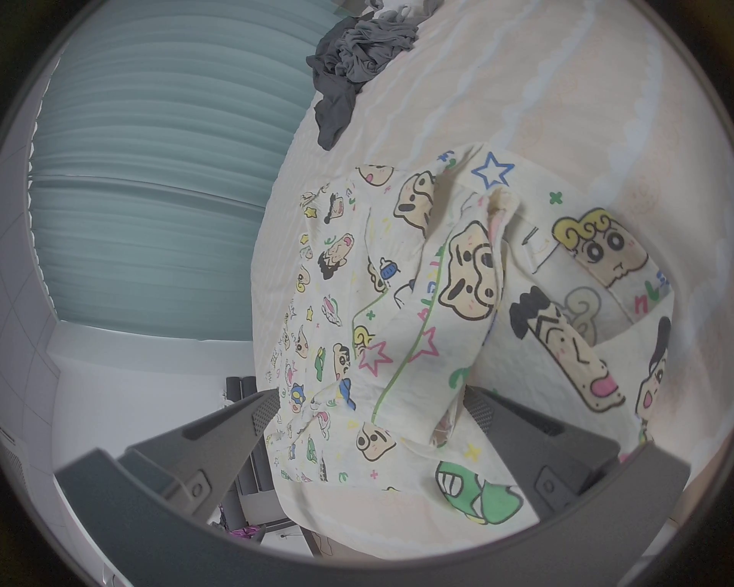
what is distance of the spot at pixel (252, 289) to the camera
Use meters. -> 1.048 m
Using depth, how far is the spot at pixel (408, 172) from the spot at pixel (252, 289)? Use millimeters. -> 1148 mm
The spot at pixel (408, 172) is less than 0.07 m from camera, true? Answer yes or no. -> no
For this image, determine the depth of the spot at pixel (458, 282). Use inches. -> 4.0 in
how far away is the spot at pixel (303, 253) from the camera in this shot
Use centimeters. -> 30.8 cm
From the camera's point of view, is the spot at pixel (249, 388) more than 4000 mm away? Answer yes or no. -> no
